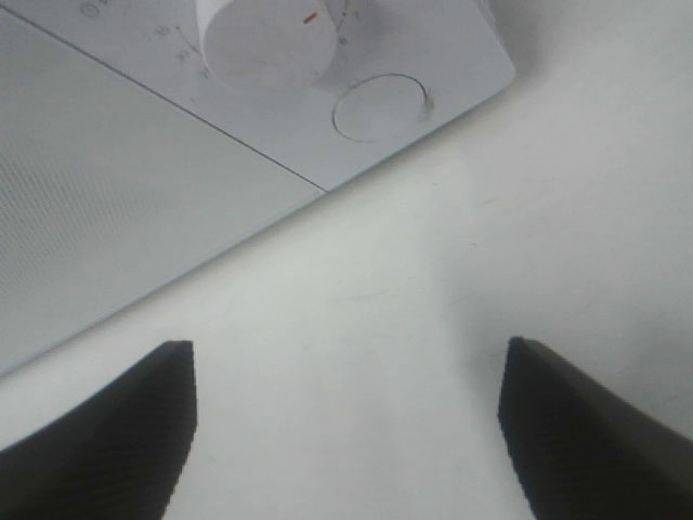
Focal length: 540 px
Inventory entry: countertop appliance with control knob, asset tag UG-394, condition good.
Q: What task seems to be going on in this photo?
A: The gripper seems to be approaching an appliance with a knob and a round button, perhaps to operate it, but the exact task isn't clear.
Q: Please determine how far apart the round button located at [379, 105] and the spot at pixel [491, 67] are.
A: 1.7 in.
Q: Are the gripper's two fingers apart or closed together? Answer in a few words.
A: Apart, with a gap between them
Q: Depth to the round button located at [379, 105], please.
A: 7.9 in.
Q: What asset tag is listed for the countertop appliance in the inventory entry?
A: The asset tag listed for the countertop appliance is UG-394.
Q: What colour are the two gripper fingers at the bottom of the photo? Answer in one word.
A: Black
